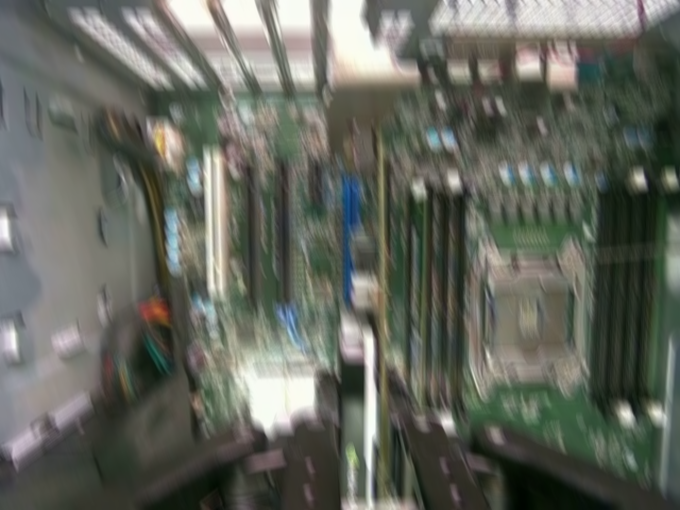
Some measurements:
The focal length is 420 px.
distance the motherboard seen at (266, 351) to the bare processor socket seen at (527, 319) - 16.9 centimeters
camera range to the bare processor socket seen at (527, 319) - 26.9 centimeters
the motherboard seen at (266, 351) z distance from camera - 26.7 centimeters
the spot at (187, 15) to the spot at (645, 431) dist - 36.2 centimeters
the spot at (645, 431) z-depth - 28.1 centimeters
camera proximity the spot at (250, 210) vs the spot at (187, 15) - the spot at (187, 15)
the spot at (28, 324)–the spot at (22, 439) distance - 4.0 centimeters
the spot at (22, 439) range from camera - 14.7 centimeters
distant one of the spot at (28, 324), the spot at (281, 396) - the spot at (281, 396)
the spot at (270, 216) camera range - 26.1 centimeters
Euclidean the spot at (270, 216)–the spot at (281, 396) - 11.5 centimeters
